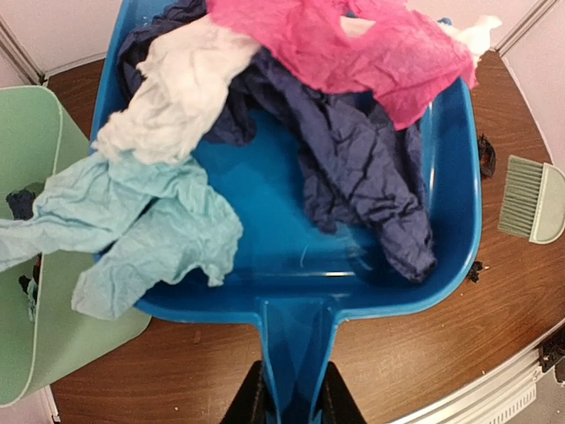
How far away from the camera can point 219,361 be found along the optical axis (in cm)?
34.9

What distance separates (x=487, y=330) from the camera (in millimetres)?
409

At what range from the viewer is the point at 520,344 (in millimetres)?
411

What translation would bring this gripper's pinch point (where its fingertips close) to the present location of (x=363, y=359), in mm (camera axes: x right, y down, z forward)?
(101, 138, 281)

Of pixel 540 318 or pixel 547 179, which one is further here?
pixel 540 318

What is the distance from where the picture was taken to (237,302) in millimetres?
75

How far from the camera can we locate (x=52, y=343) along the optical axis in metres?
0.12

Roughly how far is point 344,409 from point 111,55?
0.12 metres

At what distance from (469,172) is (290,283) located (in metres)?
0.07

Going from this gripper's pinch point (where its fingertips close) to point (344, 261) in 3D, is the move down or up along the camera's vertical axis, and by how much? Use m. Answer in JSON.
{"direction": "up", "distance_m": 0.040}

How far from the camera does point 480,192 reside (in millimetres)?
80

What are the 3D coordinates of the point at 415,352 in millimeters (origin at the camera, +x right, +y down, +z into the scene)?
(186, 195, 385)

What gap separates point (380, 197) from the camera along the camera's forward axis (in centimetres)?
7.8

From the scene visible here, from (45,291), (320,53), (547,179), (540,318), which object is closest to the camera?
(320,53)

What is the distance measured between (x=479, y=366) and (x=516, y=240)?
24.8cm

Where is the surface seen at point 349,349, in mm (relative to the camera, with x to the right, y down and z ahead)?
(81, 175, 375)

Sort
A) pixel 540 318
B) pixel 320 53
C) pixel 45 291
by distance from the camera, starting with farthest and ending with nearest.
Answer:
1. pixel 540 318
2. pixel 45 291
3. pixel 320 53

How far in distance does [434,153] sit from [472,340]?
1.480 ft

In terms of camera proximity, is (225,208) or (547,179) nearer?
(225,208)

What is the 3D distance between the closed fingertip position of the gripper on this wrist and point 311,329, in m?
0.03

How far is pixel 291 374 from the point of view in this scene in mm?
74

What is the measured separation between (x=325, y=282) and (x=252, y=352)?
1.021 feet

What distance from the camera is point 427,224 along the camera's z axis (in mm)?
82

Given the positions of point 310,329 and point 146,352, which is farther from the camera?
point 146,352

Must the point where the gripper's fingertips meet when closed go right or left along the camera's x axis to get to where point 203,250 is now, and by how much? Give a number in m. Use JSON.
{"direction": "left", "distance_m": 0.025}

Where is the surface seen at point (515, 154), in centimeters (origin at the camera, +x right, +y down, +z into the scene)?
(49.6, -14.7, 51.4)

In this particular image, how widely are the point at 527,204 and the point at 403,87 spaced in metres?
0.43
